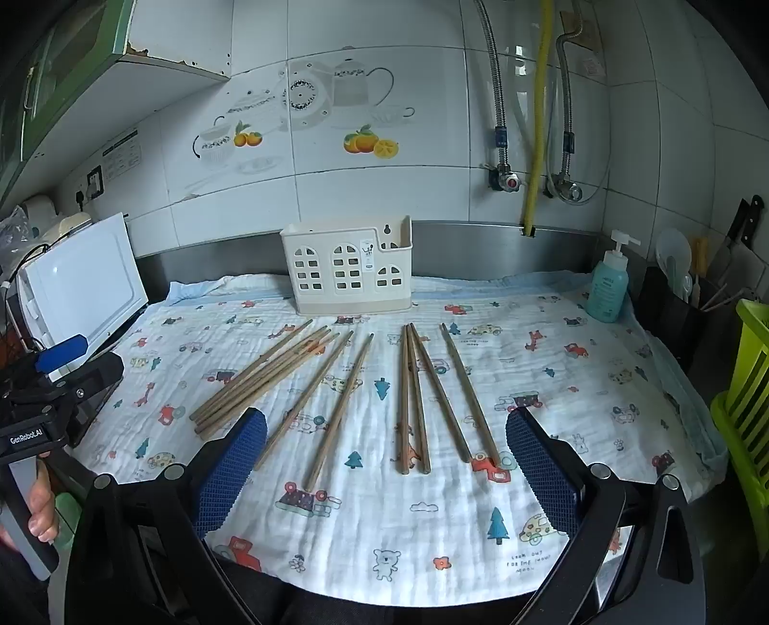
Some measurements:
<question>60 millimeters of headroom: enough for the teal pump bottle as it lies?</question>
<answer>No.</answer>
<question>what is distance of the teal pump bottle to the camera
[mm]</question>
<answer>389 millimeters.</answer>
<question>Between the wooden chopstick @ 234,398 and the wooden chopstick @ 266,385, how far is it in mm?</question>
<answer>44 millimeters.</answer>
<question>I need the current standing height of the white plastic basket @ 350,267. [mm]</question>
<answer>138 millimeters.</answer>
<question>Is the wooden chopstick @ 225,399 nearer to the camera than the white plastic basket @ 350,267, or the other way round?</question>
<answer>The wooden chopstick.</answer>
